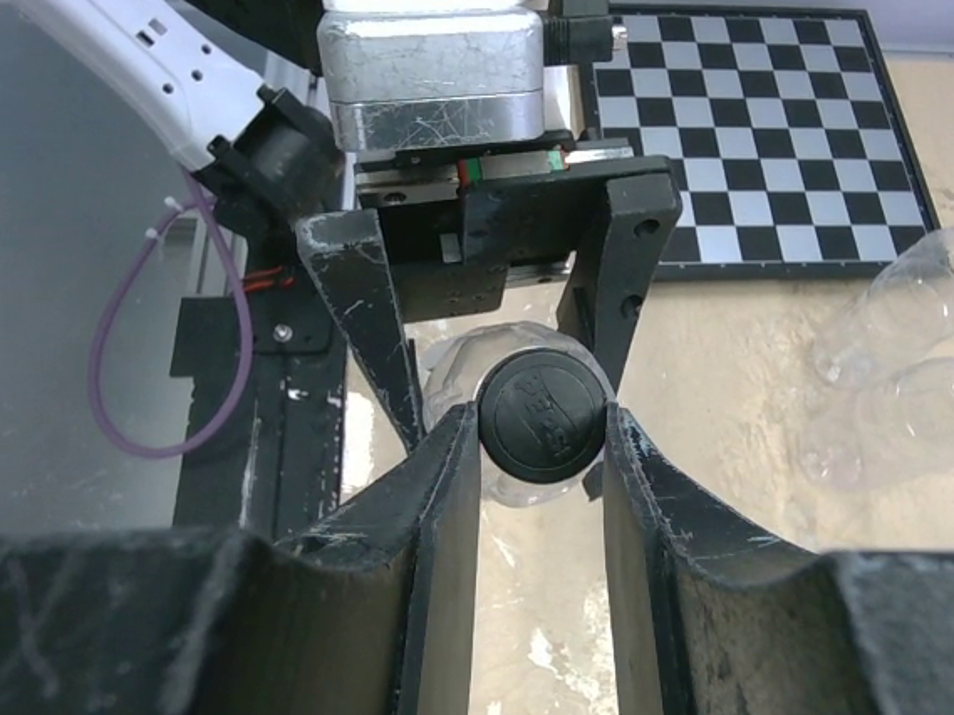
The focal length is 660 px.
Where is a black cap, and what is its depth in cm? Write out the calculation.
Location: (542, 405)
Edges: (542, 349), (542, 484)
Size in the image = 484 - 349 = 135 px
True size: about 2.9 cm
Distance from the camera = focal length * true size / size in the image = 660 * 2.9 / 135 = 14.2 cm
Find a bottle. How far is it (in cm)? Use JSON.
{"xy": [944, 413], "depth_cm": 36.0}
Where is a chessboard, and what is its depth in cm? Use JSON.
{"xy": [768, 104], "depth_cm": 62.6}
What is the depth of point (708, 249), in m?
0.557
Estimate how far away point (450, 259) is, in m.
0.221
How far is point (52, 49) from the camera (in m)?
0.590
